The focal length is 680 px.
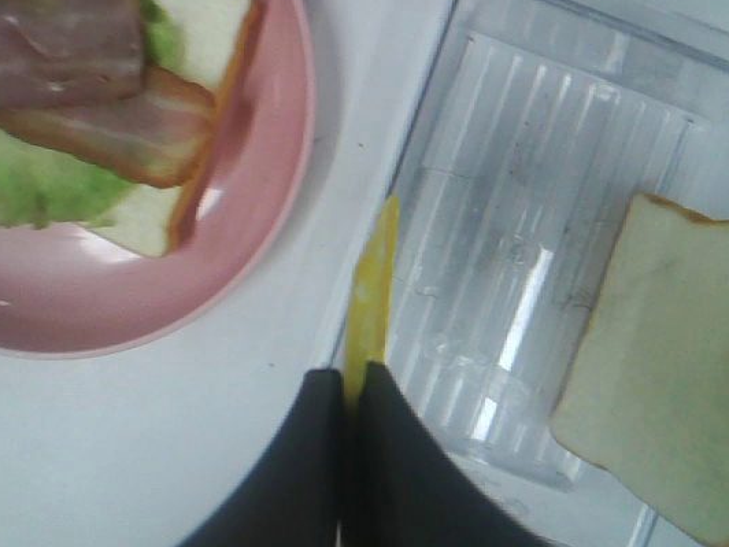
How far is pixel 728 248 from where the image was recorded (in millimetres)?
234

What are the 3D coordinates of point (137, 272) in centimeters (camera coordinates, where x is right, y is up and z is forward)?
(-9.2, 0.1, 27.5)

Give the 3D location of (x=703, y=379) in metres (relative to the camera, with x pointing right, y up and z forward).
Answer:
(0.109, -0.034, 0.230)

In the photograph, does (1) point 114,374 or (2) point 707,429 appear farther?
(1) point 114,374

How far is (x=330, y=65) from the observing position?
0.276 m

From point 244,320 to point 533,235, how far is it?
126mm

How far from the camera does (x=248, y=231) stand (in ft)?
0.879

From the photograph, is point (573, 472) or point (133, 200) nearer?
point (133, 200)

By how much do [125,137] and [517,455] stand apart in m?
0.207

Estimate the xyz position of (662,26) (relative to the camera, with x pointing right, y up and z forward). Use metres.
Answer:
(0.111, 0.092, 0.258)

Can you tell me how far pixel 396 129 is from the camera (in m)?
0.283

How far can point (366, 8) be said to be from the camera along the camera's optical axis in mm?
273

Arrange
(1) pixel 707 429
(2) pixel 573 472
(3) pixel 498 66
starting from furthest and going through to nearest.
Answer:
(2) pixel 573 472
(3) pixel 498 66
(1) pixel 707 429

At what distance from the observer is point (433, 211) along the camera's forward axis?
28.5cm

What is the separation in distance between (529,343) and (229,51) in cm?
17.1

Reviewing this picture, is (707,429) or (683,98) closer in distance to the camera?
(707,429)

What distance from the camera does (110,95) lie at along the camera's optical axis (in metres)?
0.237

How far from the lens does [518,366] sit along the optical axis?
299 millimetres

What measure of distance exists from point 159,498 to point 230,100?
0.170 meters

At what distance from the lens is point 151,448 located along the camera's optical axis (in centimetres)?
29.2

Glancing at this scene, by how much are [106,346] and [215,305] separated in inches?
1.75

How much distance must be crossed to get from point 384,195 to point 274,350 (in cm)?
8.0

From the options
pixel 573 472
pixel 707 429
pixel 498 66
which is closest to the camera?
pixel 707 429
